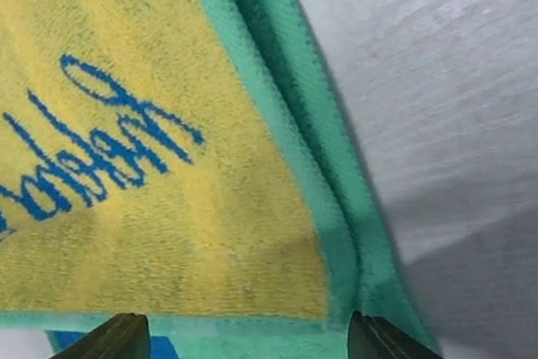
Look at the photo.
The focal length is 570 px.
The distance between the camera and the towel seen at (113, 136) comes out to 18.5 centimetres.
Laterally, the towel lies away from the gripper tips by 4.2 centimetres left.
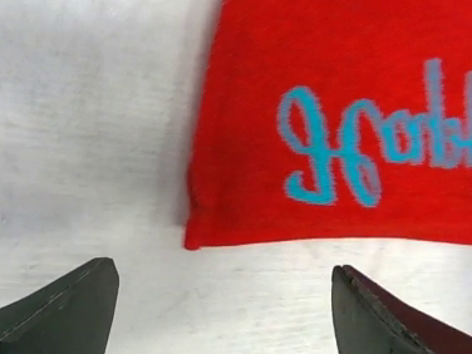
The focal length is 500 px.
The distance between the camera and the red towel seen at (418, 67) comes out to 22.3 centimetres.
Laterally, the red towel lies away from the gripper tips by 8.5 centimetres right.
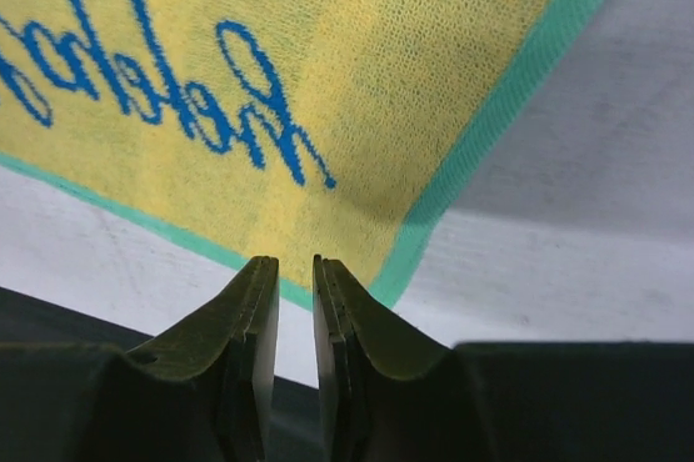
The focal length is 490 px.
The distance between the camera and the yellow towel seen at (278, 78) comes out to 15.1 centimetres.
